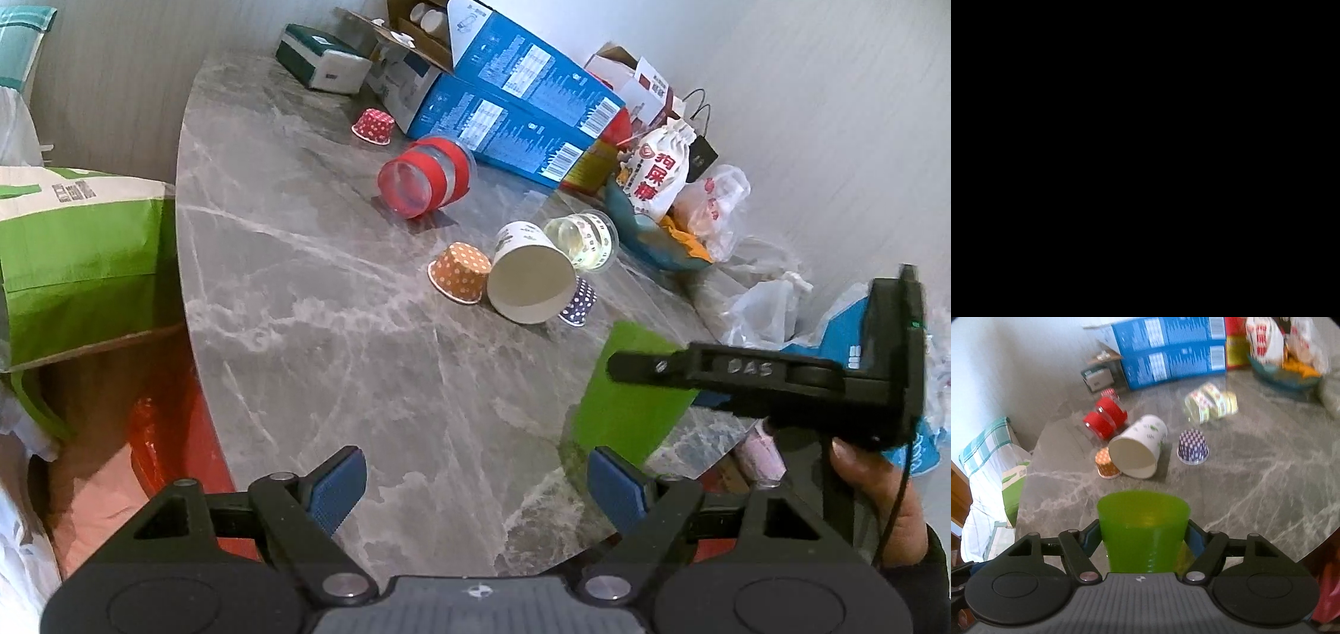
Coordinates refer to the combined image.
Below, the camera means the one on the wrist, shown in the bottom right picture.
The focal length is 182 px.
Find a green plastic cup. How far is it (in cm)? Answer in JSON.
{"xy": [1144, 531], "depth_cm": 10.1}
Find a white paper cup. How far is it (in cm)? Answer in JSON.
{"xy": [1138, 449], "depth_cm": 22.3}
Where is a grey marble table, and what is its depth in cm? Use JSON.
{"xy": [1255, 488], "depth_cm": 20.6}
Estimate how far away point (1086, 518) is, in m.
0.241
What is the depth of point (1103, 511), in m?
0.118
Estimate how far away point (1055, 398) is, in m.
0.651
